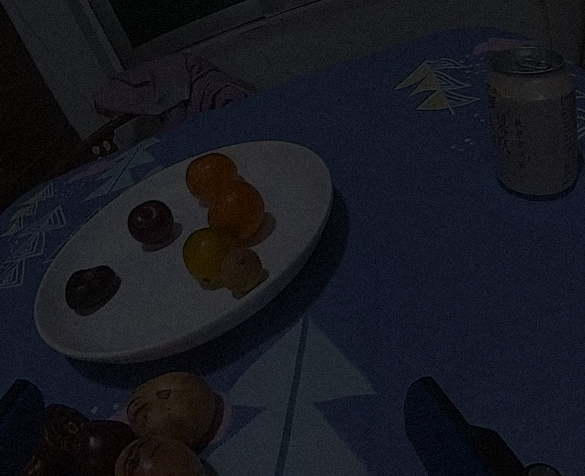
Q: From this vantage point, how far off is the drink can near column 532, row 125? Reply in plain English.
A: Maybe 24.8 cm.
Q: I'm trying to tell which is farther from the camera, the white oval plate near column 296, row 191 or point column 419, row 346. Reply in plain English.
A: The white oval plate near column 296, row 191 is the farther one.
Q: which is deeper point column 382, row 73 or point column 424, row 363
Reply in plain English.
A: Point column 382, row 73, it's more distant.
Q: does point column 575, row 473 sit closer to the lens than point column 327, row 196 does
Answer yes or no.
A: yes
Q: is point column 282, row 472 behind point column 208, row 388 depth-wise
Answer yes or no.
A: no
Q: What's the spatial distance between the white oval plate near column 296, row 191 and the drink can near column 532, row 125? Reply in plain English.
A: Straight line: 18.9 cm.
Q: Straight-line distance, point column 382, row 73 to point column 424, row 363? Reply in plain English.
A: Approximately 41.5 cm.
